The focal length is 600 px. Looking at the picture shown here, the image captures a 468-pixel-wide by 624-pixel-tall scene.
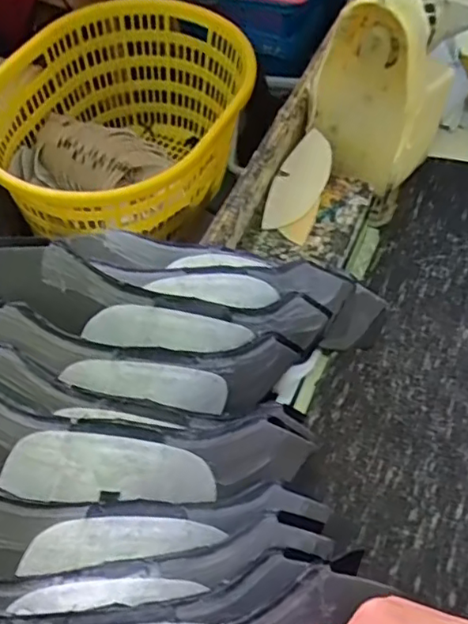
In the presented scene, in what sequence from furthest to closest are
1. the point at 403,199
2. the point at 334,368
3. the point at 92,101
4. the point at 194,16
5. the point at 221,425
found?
1. the point at 92,101
2. the point at 194,16
3. the point at 403,199
4. the point at 334,368
5. the point at 221,425

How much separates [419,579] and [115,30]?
3.736ft

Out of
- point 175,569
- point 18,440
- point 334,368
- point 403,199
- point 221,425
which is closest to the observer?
point 175,569

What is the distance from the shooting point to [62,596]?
1.068 feet

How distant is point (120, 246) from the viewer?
0.522m

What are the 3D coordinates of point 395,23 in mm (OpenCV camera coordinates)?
(141, -253, 551)

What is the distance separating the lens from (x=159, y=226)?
1.109 metres

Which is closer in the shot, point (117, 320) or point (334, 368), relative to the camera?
point (117, 320)

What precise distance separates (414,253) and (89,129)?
0.755 meters

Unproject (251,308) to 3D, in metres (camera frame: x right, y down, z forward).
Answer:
(0.014, -0.002, 0.495)

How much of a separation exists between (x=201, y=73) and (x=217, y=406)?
97.4 centimetres

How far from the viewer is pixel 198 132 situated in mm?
1388

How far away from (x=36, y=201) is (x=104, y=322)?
0.659m

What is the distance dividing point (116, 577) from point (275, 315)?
0.845 feet

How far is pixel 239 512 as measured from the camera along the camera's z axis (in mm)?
400

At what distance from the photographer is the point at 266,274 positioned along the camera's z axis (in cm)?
52.7

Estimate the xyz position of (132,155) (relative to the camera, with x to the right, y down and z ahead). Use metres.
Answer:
(-0.197, -0.301, 1.164)

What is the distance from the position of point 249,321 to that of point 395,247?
0.819ft

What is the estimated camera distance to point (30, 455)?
15.21 inches

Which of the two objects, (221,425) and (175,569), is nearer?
(175,569)

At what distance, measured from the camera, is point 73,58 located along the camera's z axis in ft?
3.978

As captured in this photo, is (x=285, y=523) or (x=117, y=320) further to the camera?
(x=117, y=320)

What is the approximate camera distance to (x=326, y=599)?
0.345 metres
